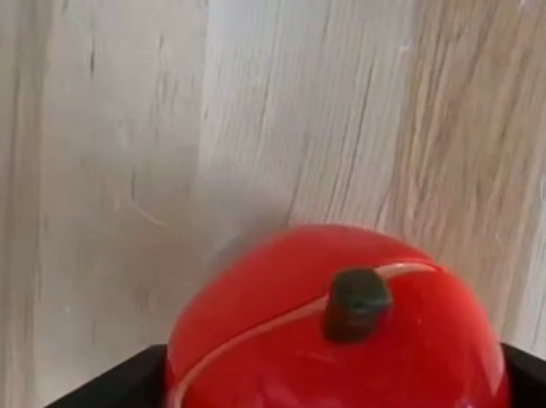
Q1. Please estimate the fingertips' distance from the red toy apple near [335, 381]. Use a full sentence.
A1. The gap between the jaw tips and the red toy apple near [335, 381] is about 1.0 in.

